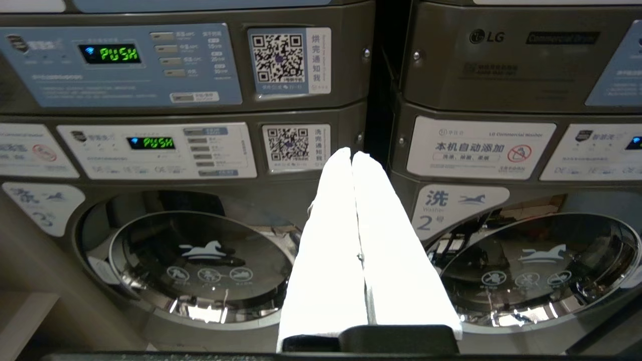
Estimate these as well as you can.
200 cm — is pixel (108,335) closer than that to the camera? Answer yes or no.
Yes.
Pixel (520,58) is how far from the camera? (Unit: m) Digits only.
0.403
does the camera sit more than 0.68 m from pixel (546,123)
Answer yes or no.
No.
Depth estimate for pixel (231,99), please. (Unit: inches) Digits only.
17.7
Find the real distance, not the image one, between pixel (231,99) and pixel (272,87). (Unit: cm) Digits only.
5.8
